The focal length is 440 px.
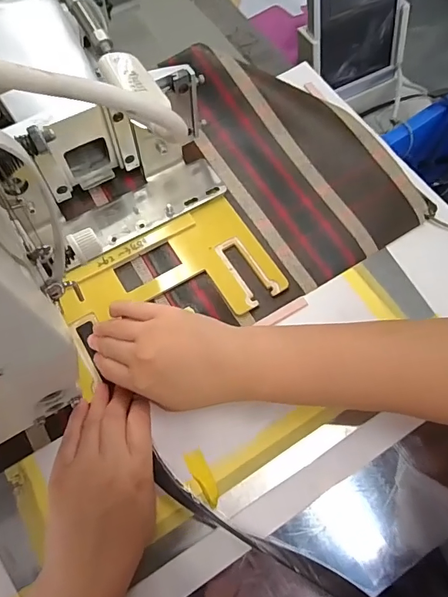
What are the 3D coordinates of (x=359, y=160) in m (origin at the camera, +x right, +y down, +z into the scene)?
(0.141, -0.144, 0.454)

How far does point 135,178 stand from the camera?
445 millimetres

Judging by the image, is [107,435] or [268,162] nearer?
[107,435]

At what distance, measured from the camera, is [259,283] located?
16.39 inches

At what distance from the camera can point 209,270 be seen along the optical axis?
16.47 inches

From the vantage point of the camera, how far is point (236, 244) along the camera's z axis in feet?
1.416

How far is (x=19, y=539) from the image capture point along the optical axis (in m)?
0.331

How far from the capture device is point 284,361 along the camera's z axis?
339 millimetres

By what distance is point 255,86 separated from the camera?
1.547 ft

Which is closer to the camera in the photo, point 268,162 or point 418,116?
point 268,162

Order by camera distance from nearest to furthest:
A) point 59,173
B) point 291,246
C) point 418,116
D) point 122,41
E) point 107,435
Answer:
1. point 107,435
2. point 59,173
3. point 291,246
4. point 122,41
5. point 418,116

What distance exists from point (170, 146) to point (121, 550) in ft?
1.126

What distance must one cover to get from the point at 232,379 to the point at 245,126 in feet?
0.941

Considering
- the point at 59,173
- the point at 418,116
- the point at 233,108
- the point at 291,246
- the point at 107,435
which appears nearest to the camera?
the point at 107,435

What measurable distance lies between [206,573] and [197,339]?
171 mm

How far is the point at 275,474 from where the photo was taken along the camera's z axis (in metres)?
0.350

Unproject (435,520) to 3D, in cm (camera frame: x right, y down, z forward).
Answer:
(19.6, 20.5, 40.3)

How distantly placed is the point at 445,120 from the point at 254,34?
0.963ft

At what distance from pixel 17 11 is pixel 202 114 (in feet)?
0.643

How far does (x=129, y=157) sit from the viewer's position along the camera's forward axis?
0.417 meters

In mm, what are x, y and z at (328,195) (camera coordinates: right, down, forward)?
(107, -106, 448)

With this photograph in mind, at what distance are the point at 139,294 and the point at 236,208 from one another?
5.25 inches

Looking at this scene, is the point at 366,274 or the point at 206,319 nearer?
the point at 206,319
